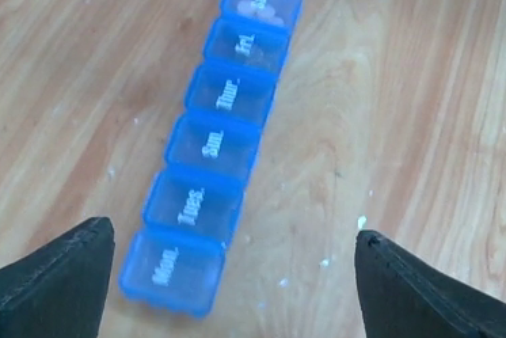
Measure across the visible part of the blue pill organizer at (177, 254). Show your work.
Actual size ≈ 3.9 cm
Opposite edges: (172, 131), (257, 157)
Apparent size = sqrt((257 - 172)^2 + (157 - 131)^2) = 89 px
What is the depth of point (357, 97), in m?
0.271
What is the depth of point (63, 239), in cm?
12.4
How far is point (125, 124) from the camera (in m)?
0.263
